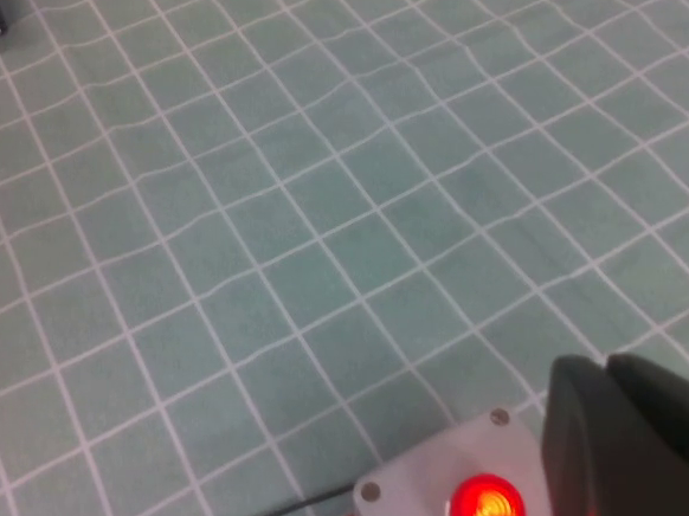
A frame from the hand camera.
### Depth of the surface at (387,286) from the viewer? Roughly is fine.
~40 cm

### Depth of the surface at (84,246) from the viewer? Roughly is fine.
~42 cm

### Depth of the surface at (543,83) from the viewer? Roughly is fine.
~48 cm

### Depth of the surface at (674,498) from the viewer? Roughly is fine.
~5 cm

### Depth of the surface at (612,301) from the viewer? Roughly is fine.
~39 cm

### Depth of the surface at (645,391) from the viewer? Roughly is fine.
~9 cm

